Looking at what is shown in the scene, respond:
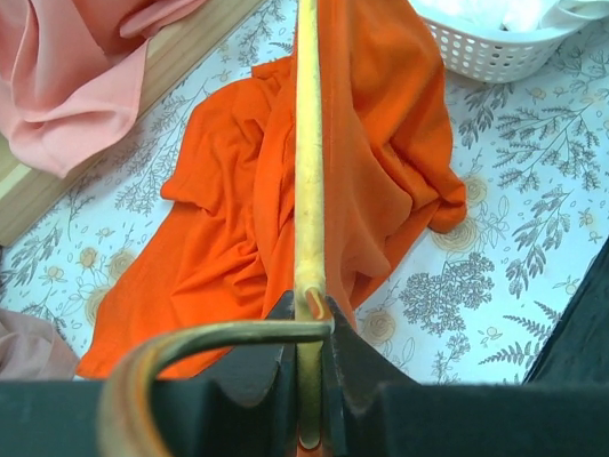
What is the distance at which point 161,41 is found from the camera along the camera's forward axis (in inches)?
17.92

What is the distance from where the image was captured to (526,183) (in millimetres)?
393

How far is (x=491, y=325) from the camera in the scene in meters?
0.35

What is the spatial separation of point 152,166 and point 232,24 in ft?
0.60

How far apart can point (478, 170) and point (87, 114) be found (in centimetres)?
36.5

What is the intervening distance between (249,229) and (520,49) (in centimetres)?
26.7

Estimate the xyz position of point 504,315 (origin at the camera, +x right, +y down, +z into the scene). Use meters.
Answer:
(0.162, 0.071, 0.356)

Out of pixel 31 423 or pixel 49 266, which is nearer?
pixel 31 423

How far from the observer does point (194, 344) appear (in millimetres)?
74

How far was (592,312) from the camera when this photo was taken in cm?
34.8

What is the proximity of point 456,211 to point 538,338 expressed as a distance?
12.0 cm

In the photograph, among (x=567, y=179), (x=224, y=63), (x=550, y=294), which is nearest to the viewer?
(x=550, y=294)

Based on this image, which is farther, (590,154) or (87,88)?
(87,88)

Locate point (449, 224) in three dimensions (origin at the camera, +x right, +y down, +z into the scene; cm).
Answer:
(12.3, -0.3, 37.8)

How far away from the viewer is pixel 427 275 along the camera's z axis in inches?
14.90

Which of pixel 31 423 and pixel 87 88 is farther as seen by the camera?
pixel 87 88

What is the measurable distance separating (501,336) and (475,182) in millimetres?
137

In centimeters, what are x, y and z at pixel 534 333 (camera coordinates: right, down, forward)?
(18.3, 8.3, 34.8)

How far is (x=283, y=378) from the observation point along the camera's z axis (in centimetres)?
8.9

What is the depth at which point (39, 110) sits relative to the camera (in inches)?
17.15

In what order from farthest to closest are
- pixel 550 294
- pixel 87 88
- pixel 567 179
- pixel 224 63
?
pixel 224 63, pixel 87 88, pixel 567 179, pixel 550 294

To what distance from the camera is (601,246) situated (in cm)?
36.2

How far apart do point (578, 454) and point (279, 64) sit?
1.545 ft
